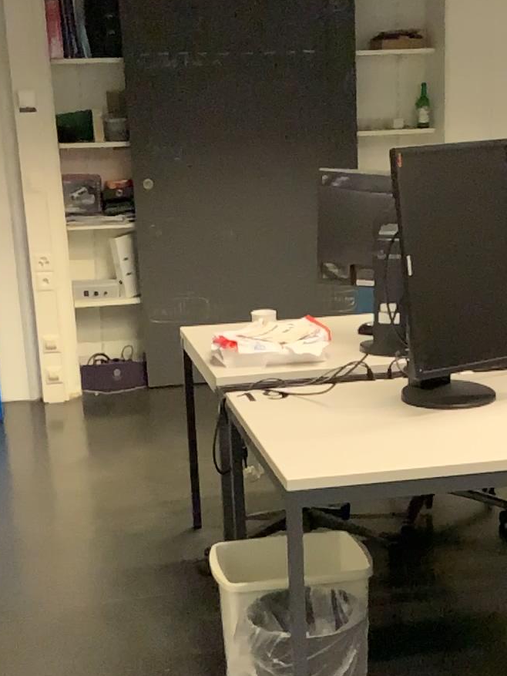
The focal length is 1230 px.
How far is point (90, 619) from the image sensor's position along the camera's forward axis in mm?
3625

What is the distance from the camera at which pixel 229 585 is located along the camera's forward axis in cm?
308

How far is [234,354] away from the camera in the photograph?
3518 mm

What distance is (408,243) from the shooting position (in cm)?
294

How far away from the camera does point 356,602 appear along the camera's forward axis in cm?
300

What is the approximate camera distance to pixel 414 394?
3.07m

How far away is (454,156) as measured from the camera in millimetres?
3058

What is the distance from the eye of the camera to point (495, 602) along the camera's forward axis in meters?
3.63

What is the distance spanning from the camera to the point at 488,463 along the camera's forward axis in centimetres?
264
